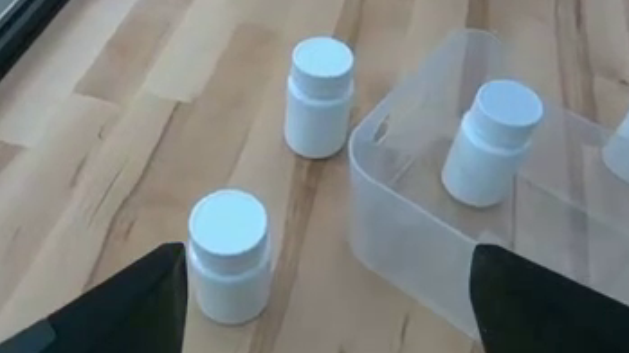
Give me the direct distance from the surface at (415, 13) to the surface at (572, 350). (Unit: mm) 465mm
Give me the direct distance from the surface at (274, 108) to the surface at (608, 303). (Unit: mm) 354mm
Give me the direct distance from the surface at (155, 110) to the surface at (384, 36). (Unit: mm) 199mm
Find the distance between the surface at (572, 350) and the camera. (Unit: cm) 7.8cm
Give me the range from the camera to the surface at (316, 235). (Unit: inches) 14.2in
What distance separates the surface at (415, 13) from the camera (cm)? 51.0cm
